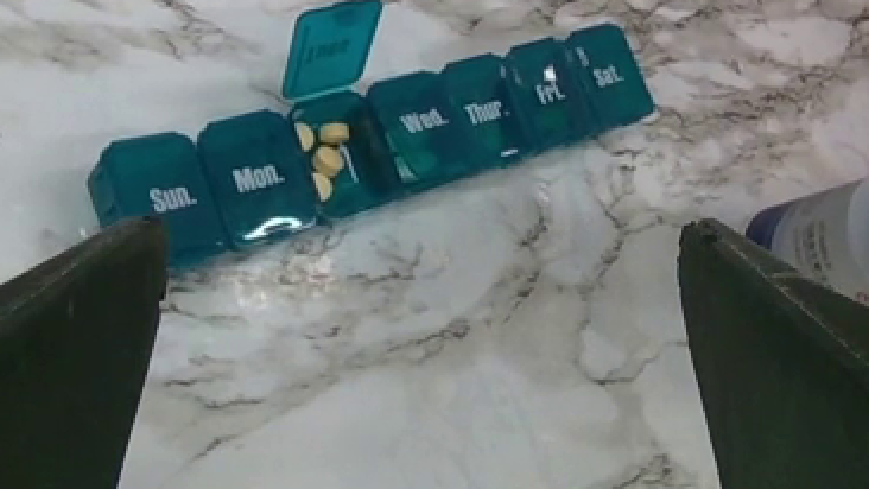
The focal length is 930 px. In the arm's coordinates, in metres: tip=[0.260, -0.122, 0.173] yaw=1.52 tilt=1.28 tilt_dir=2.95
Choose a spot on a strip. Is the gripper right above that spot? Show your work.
Strip: at (407, 134)
Spot straight below the gripper: (209, 355)
Error right in the picture ≈ 0.050 m
Error up in the picture ≈ 0.071 m
Picture right, in the arm's axes = (cos(yaw), sin(yaw)) = (cos(1.52), sin(1.52)) = (0.051, 0.999)
Picture up, in the arm's axes = (-sin(yaw), cos(yaw)) = (-0.999, 0.051)
Move = error right × picture right + error up × picture up = 0.050 × (0.051, 0.999) + 0.071 × (-0.999, 0.051) = (-0.068, 0.054) m
New position = tip + move = (0.260, -0.122) + (-0.068, 0.054) = (0.192, -0.068) m
Length of the move = √((-0.068)² + 0.054²) = 0.087 m
Lined up (within 0.02 m)? 0.087 ≥ 0.02, so no
